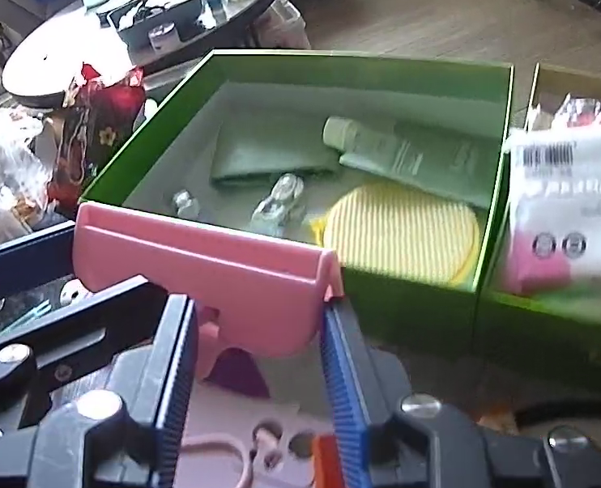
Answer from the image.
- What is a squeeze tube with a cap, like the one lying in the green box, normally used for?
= Holding and dispensing cream or lotion
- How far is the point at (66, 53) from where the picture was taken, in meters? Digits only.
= 1.026
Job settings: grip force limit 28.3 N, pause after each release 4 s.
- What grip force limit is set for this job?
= 28.3 N
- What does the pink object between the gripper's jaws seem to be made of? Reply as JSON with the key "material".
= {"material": "plastic"}
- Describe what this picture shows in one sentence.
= A gripper holds a pink plastic object in front of an open green box containing a few small items, with other clutter around it.
